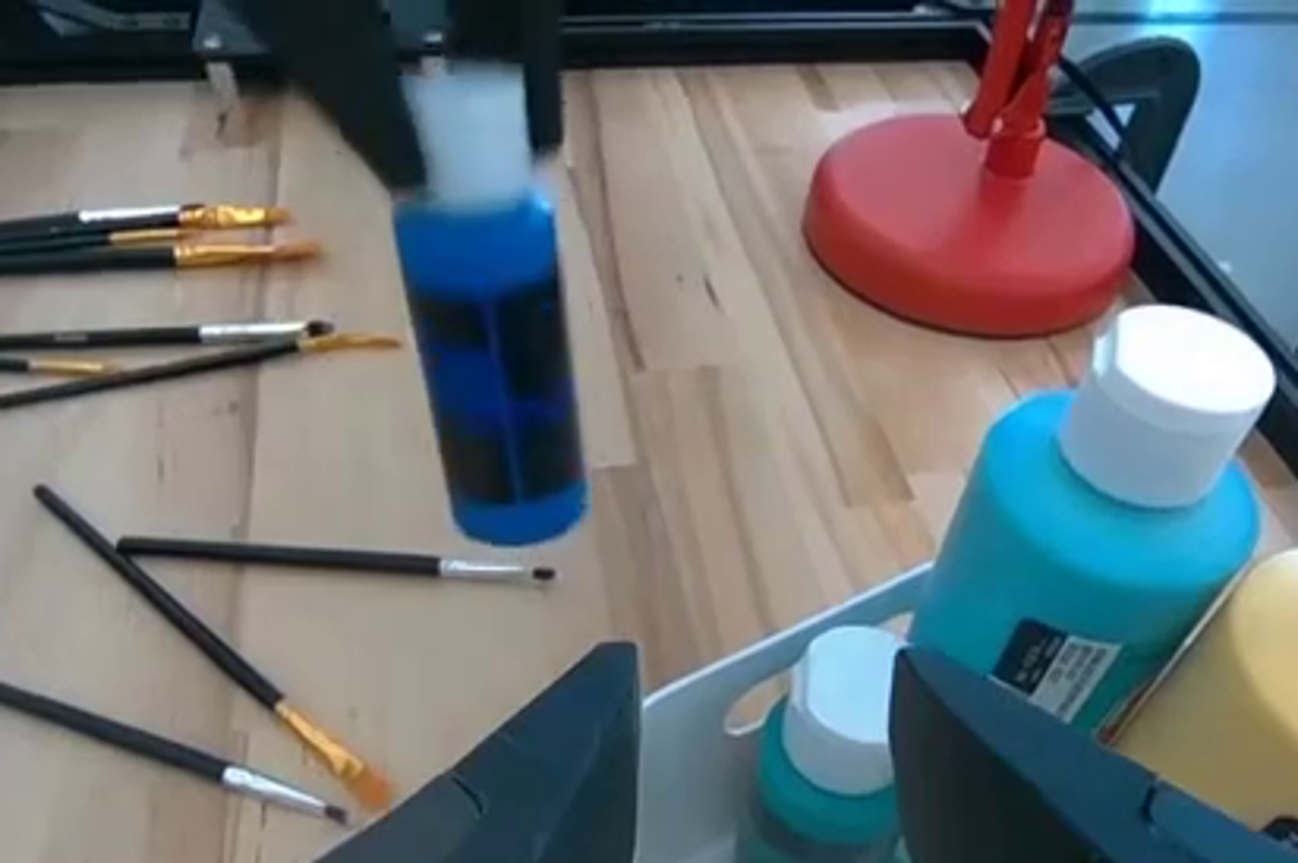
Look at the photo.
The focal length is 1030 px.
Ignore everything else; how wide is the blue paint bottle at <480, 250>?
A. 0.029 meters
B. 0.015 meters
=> A
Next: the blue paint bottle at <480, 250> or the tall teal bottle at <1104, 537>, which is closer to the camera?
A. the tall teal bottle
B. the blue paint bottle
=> A
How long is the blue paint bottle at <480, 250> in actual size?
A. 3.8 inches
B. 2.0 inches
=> A
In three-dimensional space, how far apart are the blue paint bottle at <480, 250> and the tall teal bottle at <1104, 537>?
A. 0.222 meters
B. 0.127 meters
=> B
